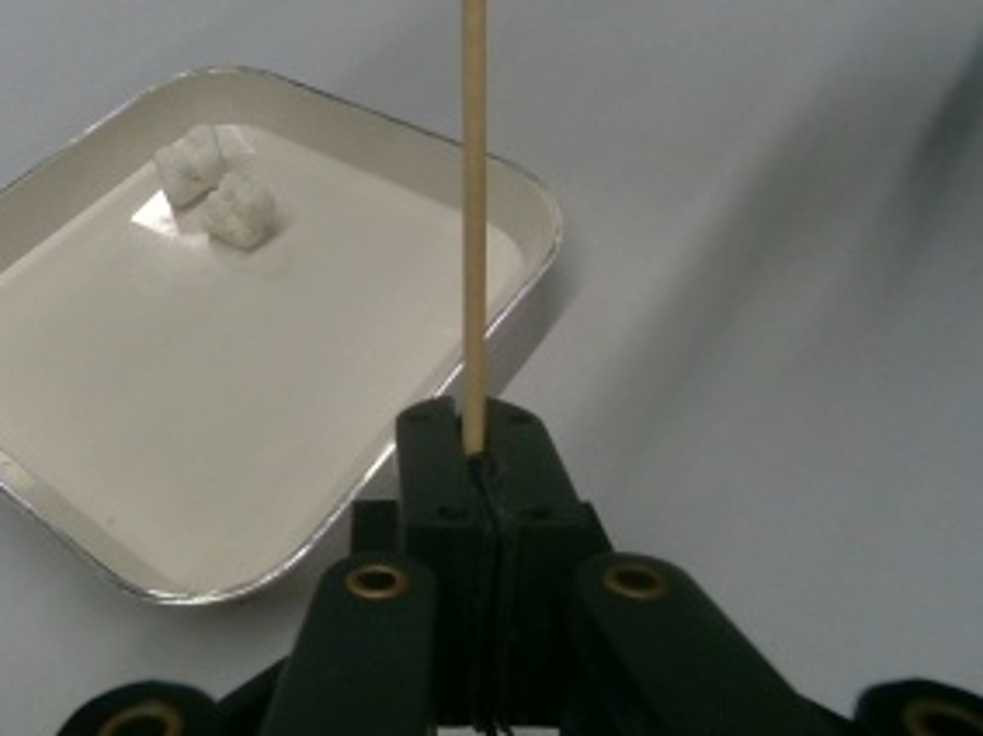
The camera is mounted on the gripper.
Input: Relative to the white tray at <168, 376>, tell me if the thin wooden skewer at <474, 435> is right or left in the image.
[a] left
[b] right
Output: b
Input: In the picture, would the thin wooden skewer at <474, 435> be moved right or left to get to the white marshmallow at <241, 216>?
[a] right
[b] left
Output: b
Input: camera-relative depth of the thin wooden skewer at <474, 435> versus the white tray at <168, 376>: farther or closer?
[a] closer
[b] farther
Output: a
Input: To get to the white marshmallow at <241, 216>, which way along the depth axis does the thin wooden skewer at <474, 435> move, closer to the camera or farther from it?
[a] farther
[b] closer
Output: a
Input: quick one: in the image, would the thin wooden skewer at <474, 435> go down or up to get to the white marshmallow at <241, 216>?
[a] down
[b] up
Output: b
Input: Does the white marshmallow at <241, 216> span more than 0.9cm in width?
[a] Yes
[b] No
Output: a
